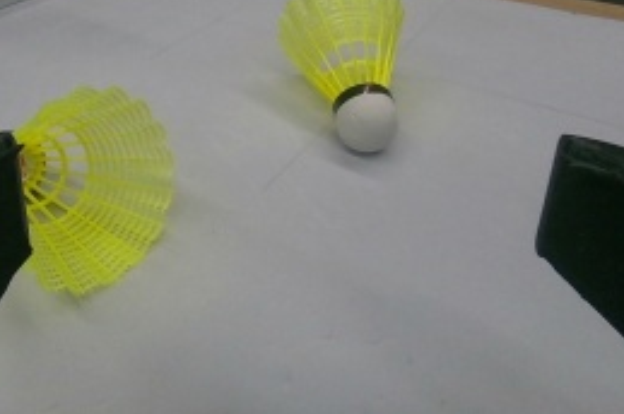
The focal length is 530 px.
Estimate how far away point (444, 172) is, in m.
0.224
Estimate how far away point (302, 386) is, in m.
0.146
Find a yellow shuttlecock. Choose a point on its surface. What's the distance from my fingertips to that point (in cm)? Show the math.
Where the fingertips would meet: at (278, 168), depth ≈ 11.2 cm
Yellow shuttlecock: at (338, 27), depth ≈ 24.3 cm
Ahead = object depth - fingertip depth = 24.3 - 11.2 = 13.1 cm
Right of the fingertips ≈ 3.8 cm
Down from the fingertips ≈ -5.7 cm
Distance = √(ahead² + right² + down²) = √(13.1² + 3.8² + (-5.7)²) = 14.8 cm
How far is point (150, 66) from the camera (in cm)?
30.3
